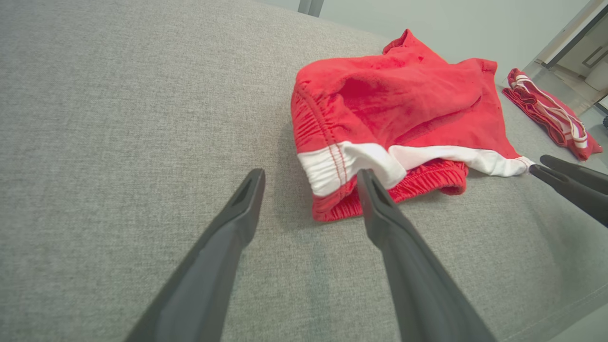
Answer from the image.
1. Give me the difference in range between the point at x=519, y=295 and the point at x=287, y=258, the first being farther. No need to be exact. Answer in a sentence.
With the point at x=287, y=258 set to zero depth, the point at x=519, y=295 sits at 40 mm.
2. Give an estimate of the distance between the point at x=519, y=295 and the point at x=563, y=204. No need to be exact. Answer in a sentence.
distance from the point at x=519, y=295 to the point at x=563, y=204 is roughly 160 mm
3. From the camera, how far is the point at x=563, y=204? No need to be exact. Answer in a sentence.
The point at x=563, y=204 has a depth from the camera of 245 mm.
